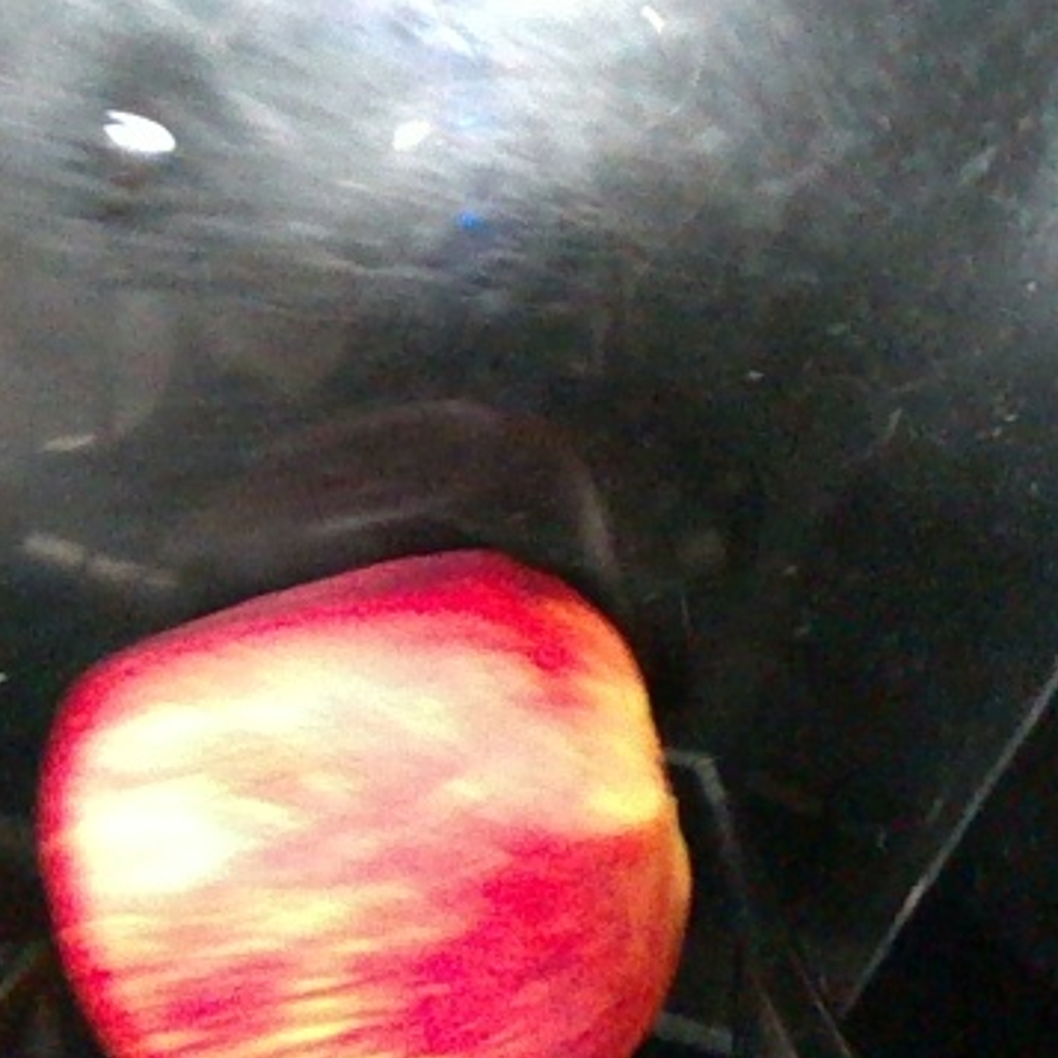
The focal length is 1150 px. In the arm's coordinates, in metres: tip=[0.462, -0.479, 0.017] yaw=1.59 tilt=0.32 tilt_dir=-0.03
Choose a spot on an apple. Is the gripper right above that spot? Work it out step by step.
Apple: at (363, 852)
Spot straight below the gripper: (402, 965)
Gap right in the image ~ 0.001 m
Gap up in the image ~ 0.044 m
Image right, in the arm's axes = (cos(yaw), sin(yaw)) = (cos(1.59), sin(1.59)) = (-0.019, 1.000)
Image up, in the arm's axes = (-sin(yaw), cos(yaw)) = (-1.000, -0.019)
Move = gap right * image right + gap up * image up = 0.001 * (-0.019, 1.000) + 0.044 * (-1.000, -0.019) = (-0.044, 0.000) m
Goal = tip + move = (0.462, -0.479) + (-0.044, 0.000) = (0.418, -0.479) m
Distance to move = sqrt((-0.044)**2 + 0.000**2) = 0.044 m
Lined up (within 0.02 m)? 0.044 >= 0.02, so no
